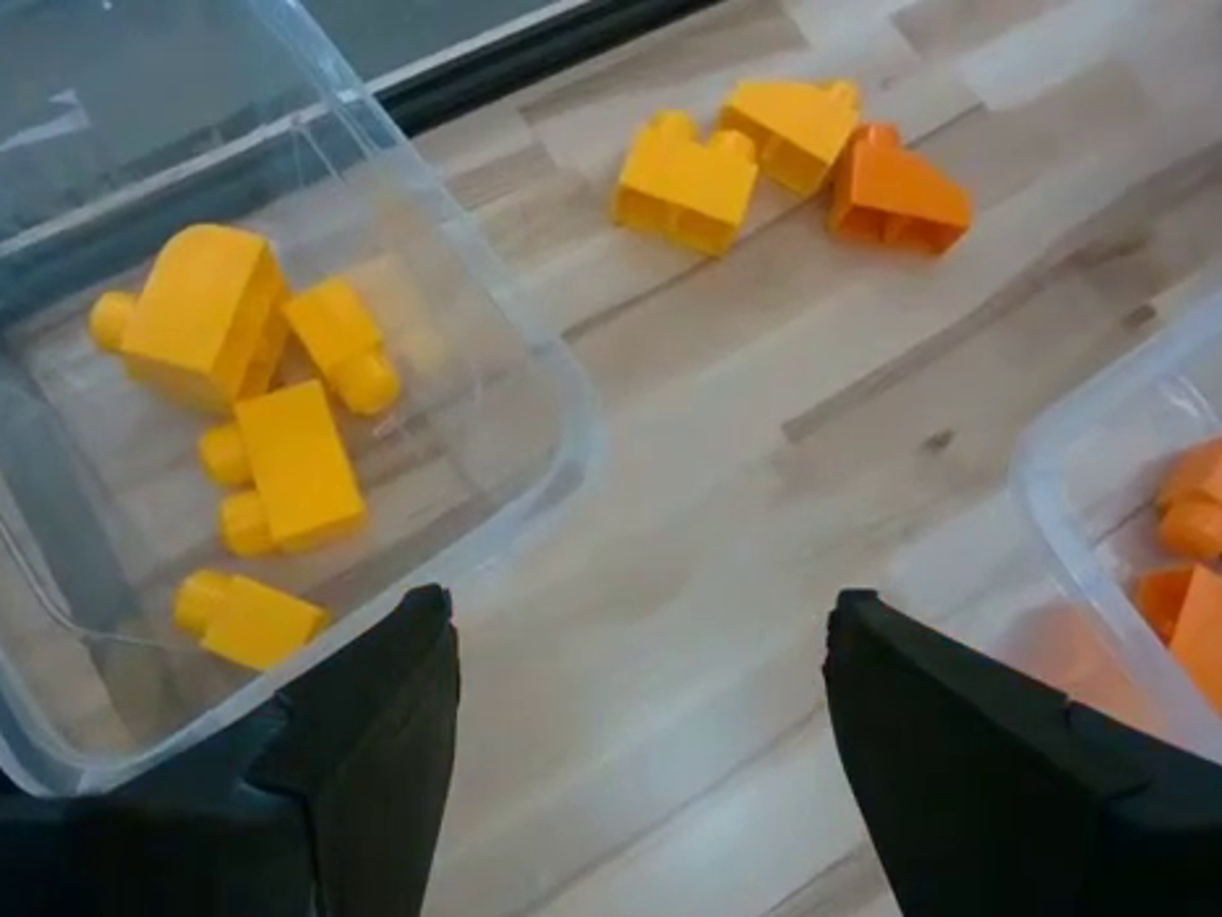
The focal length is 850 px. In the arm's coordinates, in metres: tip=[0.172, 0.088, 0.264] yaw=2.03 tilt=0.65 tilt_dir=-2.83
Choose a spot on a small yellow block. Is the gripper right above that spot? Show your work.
Small yellow block: pixel (251, 623)
Spot straight below the gripper: (523, 705)
Error right in the image ~ -0.111 m
Error up in the image ~ 0.029 m
Image right, in the arm's axes = (cos(yaw), sin(yaw)) = (cos(2.03), sin(2.03)) = (-0.443, 0.896)
Image up, in the arm's axes = (-sin(yaw), cos(yaw)) = (-0.896, -0.443)
Move = error right * image right + error up * image up = -0.111 * (-0.443, 0.896) + 0.029 * (-0.896, -0.443) = (0.023, -0.112) m
Target = tip + move = (0.172, 0.088) + (0.023, -0.112) = (0.195, -0.024) m
Distance to move = sqrt(0.023**2 + (-0.112)**2) = 0.114 m
Lined up (within 0.02 m)? 0.114 >= 0.02, so no
